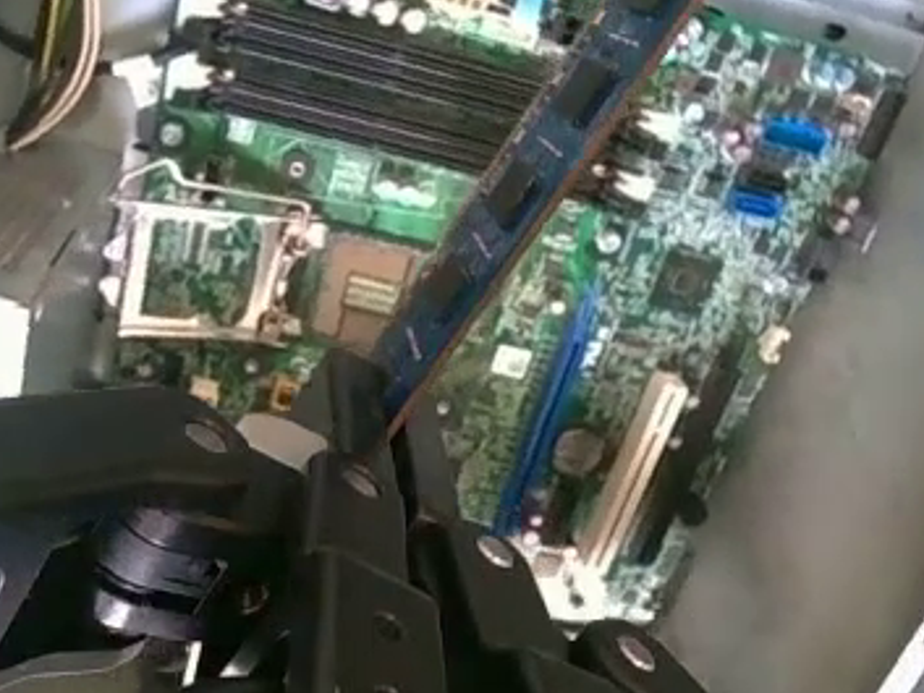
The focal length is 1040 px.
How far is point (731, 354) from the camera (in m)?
0.389
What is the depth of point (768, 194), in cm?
35.6
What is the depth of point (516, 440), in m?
0.405
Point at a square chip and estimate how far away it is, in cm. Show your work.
Position in the image: (684, 283)
Opposite edges: (675, 313), (696, 251)
Size in pixels = √((696 - 675)² + (313 - 251)²) = 65 px
Actual size ≈ 2.3 cm
Distance = focal length · actual size / size in pixels = 1040 · 2.3 / 65 = 36.8 cm
